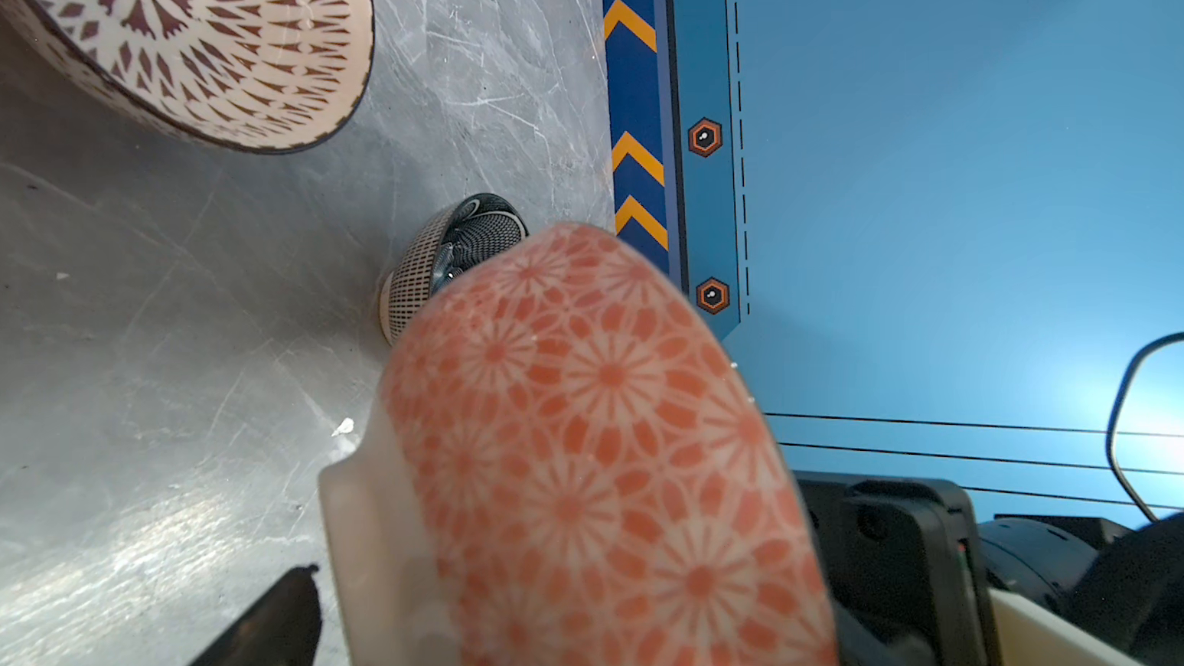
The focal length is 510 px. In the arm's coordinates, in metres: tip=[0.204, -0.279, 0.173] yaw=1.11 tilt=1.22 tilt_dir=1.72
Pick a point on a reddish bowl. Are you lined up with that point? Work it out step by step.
Reddish bowl: at (605, 484)
Spot straight below the gripper: (89, 499)
Offset right in the image ≈ -0.029 m, ignoring height (the point only appears right of the landing spot because of the viewpoint)
Offset up in the image ≈ 0.026 m
Image right, in the arm's axes = (cos(yaw), sin(yaw)) = (cos(1.11), sin(1.11)) = (0.445, 0.896)
Image up, in the arm's axes = (-sin(yaw), cos(yaw)) = (-0.896, 0.445)
Move = offset right × image right + offset up × image up = -0.029 × (0.445, 0.896) + 0.026 × (-0.896, 0.445) = (-0.036, -0.014) m
New position = tip + move = (0.204, -0.279) + (-0.036, -0.014) = (0.168, -0.293) m
Distance to move = √((-0.036)² + (-0.014)²) = 0.039 m
Lined up (within 0.02 m)? 0.039 ≥ 0.02, so no
